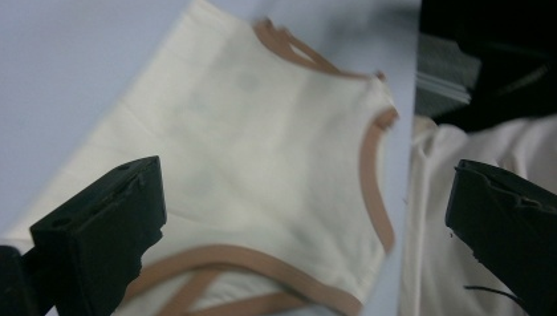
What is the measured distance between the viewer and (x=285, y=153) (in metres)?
0.229

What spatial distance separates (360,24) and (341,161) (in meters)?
0.208

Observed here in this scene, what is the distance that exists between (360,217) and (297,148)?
72 mm

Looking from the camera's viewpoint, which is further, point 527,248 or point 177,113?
point 177,113

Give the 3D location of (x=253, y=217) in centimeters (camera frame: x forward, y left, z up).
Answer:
(19.7, 1.7, -4.0)

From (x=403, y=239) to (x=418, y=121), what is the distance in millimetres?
197

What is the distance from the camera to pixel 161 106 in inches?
9.54

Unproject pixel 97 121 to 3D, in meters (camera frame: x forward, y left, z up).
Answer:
(0.227, 0.144, 0.029)

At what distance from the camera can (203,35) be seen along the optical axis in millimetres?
300

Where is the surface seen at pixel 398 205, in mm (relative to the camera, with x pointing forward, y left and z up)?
(217, -91, -36)

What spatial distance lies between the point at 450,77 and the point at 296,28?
1.122 m

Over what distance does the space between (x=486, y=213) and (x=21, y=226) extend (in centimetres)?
23.9

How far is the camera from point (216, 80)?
0.266 m

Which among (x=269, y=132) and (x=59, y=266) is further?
(x=269, y=132)

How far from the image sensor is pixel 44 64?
25.5 centimetres

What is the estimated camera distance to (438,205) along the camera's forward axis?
0.241 metres

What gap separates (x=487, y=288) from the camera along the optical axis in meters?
0.188

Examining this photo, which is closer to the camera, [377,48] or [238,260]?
[238,260]

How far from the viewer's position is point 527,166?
0.722ft

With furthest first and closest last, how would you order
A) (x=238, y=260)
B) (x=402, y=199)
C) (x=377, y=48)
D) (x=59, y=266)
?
1. (x=377, y=48)
2. (x=402, y=199)
3. (x=238, y=260)
4. (x=59, y=266)

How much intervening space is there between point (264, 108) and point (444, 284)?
194 mm

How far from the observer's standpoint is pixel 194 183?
8.11 inches

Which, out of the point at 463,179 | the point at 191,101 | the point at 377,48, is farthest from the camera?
the point at 377,48
